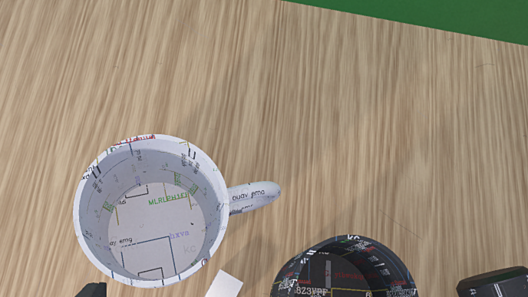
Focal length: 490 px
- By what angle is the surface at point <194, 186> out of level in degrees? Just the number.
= 83
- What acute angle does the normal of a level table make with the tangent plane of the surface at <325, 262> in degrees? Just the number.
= 90
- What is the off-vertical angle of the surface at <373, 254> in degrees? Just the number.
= 1
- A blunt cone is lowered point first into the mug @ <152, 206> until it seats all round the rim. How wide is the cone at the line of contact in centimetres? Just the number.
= 8.3
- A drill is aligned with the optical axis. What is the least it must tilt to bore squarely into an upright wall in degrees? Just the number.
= 69
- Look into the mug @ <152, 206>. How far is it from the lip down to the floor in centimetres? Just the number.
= 8.4
